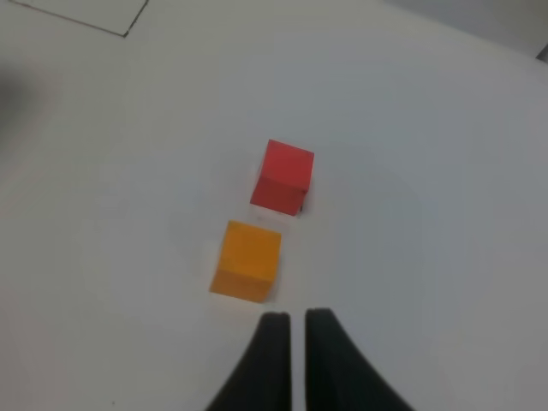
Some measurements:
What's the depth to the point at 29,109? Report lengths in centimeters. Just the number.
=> 42.5
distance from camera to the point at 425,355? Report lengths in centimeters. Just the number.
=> 39.3
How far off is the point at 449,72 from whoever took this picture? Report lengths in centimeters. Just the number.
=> 62.0
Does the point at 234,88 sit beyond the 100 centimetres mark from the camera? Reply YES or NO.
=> NO
